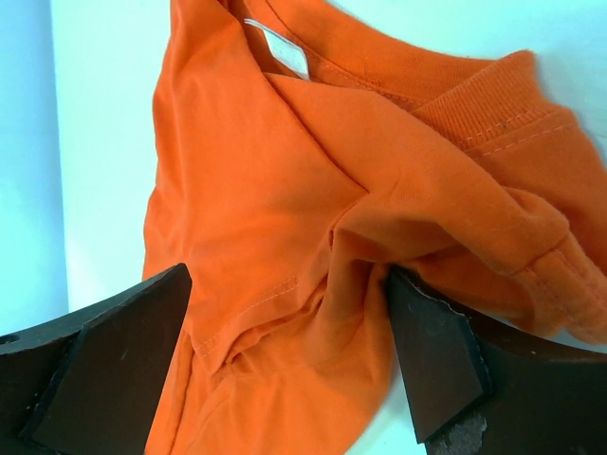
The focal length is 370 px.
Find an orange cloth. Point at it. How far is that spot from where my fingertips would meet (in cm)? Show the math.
Where the fingertips would meet: at (287, 274), depth ≈ 14.9 cm
Orange cloth: at (427, 161), depth ≈ 11.9 cm
Ahead = object depth − fingertip depth = 11.9 − 14.9 = -3.0 cm
Right of the fingertips ≈ 4.6 cm
Down from the fingertips ≈ -4.0 cm
Total distance = √(ahead² + right² + down²) = √((-3.0)² + 4.6² + (-4.0)²) = 6.8 cm
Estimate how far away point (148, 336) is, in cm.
11.0
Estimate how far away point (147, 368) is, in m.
0.110
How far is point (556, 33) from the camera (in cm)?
9.9
